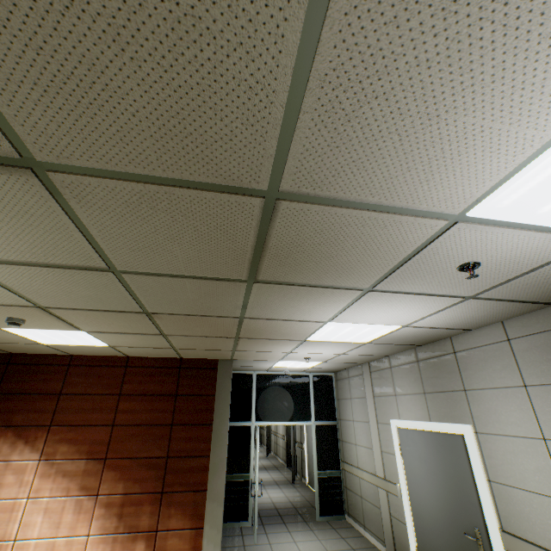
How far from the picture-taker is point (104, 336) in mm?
3877

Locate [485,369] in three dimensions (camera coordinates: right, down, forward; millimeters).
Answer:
(2577, 1159, 3387)

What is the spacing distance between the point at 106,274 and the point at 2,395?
4.90 meters

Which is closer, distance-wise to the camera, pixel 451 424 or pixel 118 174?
pixel 118 174

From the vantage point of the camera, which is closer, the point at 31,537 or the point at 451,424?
the point at 451,424

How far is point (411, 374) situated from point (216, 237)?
177 inches

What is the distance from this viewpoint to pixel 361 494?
5.98 meters

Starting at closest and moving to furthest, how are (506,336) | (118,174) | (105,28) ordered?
(105,28) < (118,174) < (506,336)

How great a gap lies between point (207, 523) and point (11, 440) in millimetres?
3517

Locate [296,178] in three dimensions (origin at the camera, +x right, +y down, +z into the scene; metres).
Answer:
(0.09, -0.42, 1.21)

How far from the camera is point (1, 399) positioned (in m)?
4.78

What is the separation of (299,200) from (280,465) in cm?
1450

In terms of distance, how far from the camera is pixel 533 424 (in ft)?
9.26

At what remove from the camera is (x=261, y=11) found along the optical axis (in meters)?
0.70

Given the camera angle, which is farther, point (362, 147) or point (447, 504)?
point (447, 504)

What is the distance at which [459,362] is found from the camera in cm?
377

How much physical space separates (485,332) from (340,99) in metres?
3.71

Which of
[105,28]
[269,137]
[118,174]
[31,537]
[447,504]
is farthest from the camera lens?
[31,537]

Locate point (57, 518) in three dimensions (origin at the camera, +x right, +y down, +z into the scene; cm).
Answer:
(-339, 377, 427)

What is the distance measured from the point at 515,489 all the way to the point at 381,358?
277 cm

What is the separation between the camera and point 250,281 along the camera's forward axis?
222 cm

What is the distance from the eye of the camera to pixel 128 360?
5.39 metres

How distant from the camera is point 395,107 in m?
0.92
